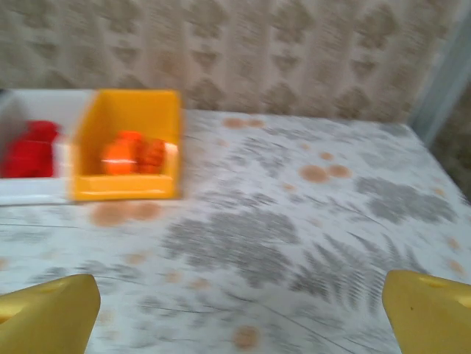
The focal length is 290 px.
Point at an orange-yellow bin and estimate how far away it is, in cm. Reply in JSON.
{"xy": [151, 112], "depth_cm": 44.5}
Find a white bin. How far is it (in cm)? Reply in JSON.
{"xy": [62, 107], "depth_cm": 42.5}
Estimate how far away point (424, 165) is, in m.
0.46
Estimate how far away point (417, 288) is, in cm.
7.7
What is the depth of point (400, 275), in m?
0.09
